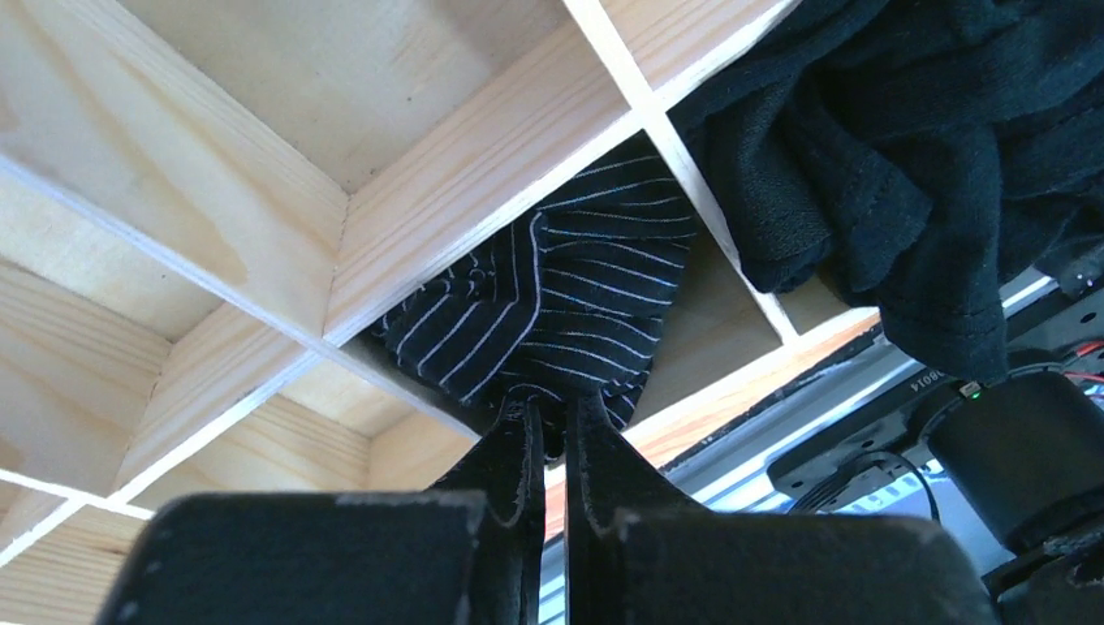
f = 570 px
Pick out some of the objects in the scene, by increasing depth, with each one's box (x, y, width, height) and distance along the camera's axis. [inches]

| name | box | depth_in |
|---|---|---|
| black cloth | [672, 0, 432, 382] | 3.5 |
| wooden compartment shelf | [0, 0, 876, 625] | 3.9 |

